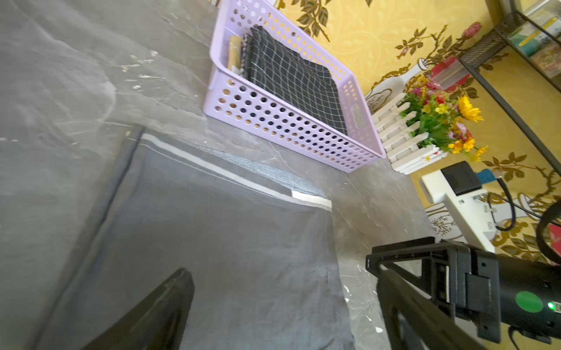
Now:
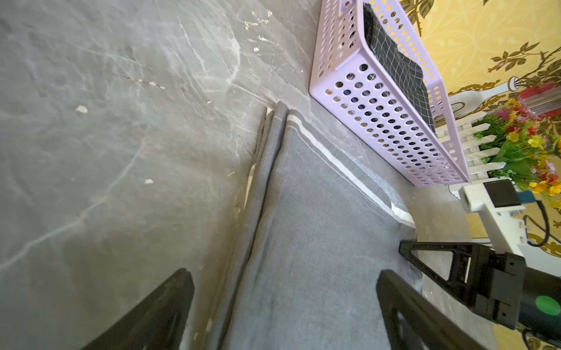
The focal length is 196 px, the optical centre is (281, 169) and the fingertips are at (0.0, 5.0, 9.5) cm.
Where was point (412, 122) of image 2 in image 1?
[301, 118]
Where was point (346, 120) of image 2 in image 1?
[248, 128]
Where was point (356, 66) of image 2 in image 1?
[224, 82]
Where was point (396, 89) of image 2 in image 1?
[267, 95]
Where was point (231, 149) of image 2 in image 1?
[103, 180]
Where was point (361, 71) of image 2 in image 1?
[231, 86]
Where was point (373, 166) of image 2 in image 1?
[290, 164]
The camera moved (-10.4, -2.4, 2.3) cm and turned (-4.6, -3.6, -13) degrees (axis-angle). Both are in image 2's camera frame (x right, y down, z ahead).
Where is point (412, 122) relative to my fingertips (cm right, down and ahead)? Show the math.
Match in image 1: (301, 118)
Lens distortion: small
Corrected for the turn = (301, 118) rotated by (4.6, 3.6, 13) degrees = (327, 108)
Shift in x = 327 - 412 = -85 px
Pixels from centre = 327 - 281 = 46 px
Depth = (focal length * move right - pixels from centre * move ahead) / shift = (196 * (-10.4) - 46 * 2.3) / (-85) = (-2038.4 - 105.8) / (-85) = -2144.2 / (-85) = 25.2 cm
Right of the camera ~ 16.8 cm
Down from the camera ~ -5.7 cm
From the fingertips = (right, down, depth) - fingertips = (16.8, -5.7, 25.2) - (0.0, 5.0, 9.5) = (16.8, -10.7, 15.7) cm
Would the fingertips close on that exact spot? no
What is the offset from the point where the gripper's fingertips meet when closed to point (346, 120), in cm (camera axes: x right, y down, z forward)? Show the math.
Match in image 1: (248, 128)
Lens distortion: small
Corrected for the turn = (248, 128) rotated by (4.6, 3.6, 13) degrees = (272, 107)
Shift in x = 272 - 346 = -74 px
Pixels from centre = 272 - 281 = -9 px
Depth = (focal length * move right - pixels from centre * move ahead) / shift = (196 * (-10.4) - (-9) * 2.3) / (-74) = (-2038.4 - (-20.7)) / (-74) = -2017.7 / (-74) = 27.3 cm
Right of the camera ~ 8.9 cm
Down from the camera ~ -6.5 cm
From the fingertips = (right, down, depth) - fingertips = (8.9, -6.5, 27.3) - (0.0, 5.0, 9.5) = (8.9, -11.5, 17.8) cm
Would the fingertips close on that exact spot? no
